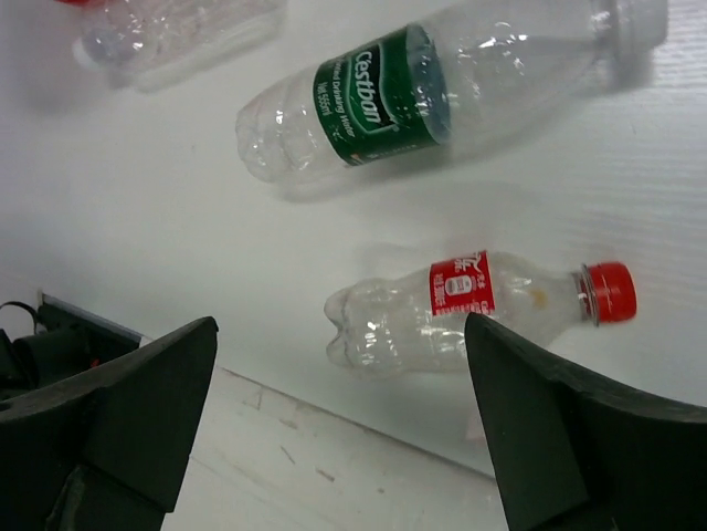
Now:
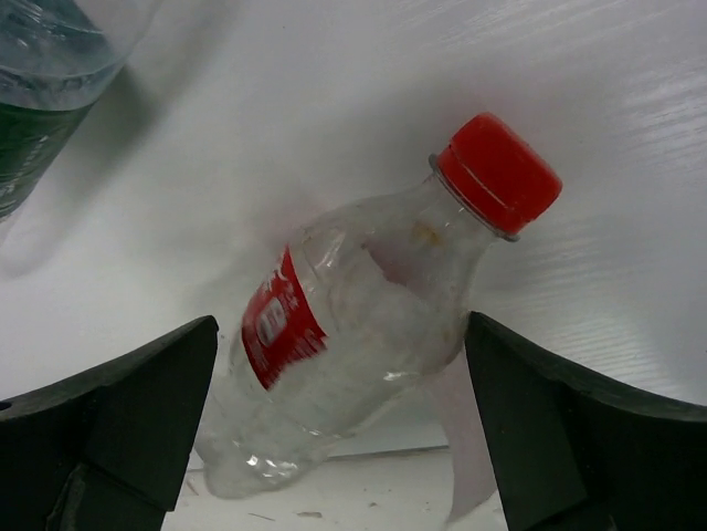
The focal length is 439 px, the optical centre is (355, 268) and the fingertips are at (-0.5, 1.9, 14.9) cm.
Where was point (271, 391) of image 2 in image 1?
[436, 316]
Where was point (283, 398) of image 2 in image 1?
[439, 325]
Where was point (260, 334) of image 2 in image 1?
[446, 286]
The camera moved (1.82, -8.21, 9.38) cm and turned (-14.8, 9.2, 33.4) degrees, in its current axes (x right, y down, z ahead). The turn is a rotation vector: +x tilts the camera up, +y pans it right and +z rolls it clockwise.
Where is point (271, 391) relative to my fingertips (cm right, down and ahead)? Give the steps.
Same point in image 1: (436, 316)
Lens distortion: small
With the camera's turn undone = (436, 316) rotated by (14.8, -9.2, -33.4) degrees = (349, 176)
Shift in y = 176 − 391 = -215 px
Pixels from centre = 176 − 268 = -92 px
Depth = (focal length × move down − pixels from centre × move ahead) / shift = (439 × (-8.21) − (-92) × 9.38) / (-215) = (-3604.19 − (-862.96)) / (-215) = -2741.23 / (-215) = 12.7 cm
Right of the camera = (x − centre x) × depth / focal length = (271 − 355) × 12.7 / 439 = -2.4 cm
Down from the camera = (y − centre y) × depth / focal length = (391 − 268) × 12.7 / 439 = 3.6 cm
From the fingertips = (right, down, depth) − fingertips = (-2.4, 3.6, 12.7) − (-0.5, 1.9, 14.9) = (-1.9, 1.7, -2.2) cm
Between the fingers? maybe
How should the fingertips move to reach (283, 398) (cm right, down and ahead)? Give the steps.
Same point in image 1: (439, 325)
Lens distortion: small
With the camera's turn undone = (439, 325) rotated by (14.8, -9.2, -33.4) degrees = (357, 182)
Shift in y = 182 − 398 = -216 px
Pixels from centre = 182 − 268 = -86 px
Depth = (focal length × move down − pixels from centre × move ahead) / shift = (439 × (-8.21) − (-86) × 9.38) / (-216) = (-3604.19 − (-806.68)) / (-216) = -2797.51 / (-216) = 13.0 cm
Right of the camera = (x − centre x) × depth / focal length = (283 − 355) × 13.0 / 439 = -2.1 cm
Down from the camera = (y − centre y) × depth / focal length = (398 − 268) × 13.0 / 439 = 3.8 cm
From the fingertips = (right, down, depth) − fingertips = (-2.1, 3.8, 13.0) − (-0.5, 1.9, 14.9) = (-1.6, 1.9, -1.9) cm
Between the fingers? maybe
